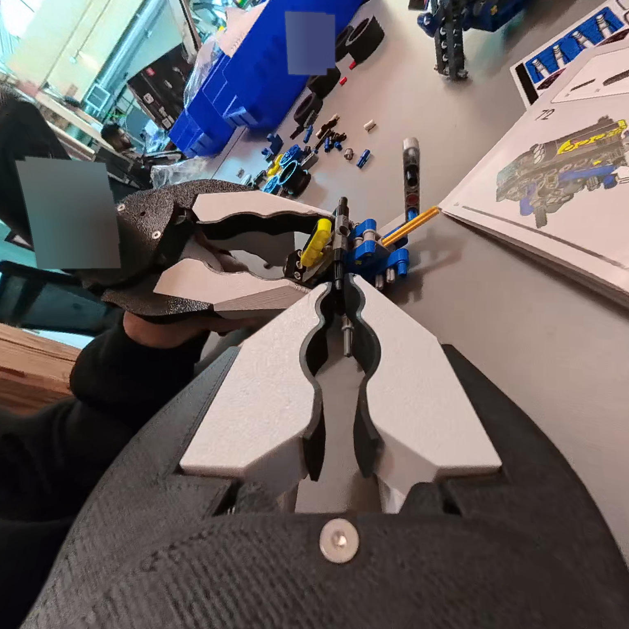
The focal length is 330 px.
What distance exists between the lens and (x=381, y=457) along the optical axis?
70 mm

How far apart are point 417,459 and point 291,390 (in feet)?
0.106

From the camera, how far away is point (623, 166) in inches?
4.26

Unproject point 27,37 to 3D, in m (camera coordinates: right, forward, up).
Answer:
(-3.741, 4.603, 3.640)

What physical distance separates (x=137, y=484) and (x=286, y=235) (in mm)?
176

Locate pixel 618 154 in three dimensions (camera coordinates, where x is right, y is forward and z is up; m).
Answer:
(0.111, 0.112, 0.059)

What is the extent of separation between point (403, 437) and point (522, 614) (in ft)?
0.101

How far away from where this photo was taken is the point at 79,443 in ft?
0.963

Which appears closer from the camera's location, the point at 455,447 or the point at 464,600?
the point at 464,600

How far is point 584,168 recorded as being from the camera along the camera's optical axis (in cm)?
12.0

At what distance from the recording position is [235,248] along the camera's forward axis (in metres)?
0.230

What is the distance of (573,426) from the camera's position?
0.100 meters

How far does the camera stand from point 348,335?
0.162m

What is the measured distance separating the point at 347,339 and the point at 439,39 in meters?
0.227

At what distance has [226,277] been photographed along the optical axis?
0.607 ft

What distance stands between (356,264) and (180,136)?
3.177 ft

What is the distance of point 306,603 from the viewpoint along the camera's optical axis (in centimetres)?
4.4

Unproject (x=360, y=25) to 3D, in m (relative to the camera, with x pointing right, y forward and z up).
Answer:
(0.057, 0.389, 0.348)

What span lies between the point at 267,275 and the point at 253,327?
61 mm
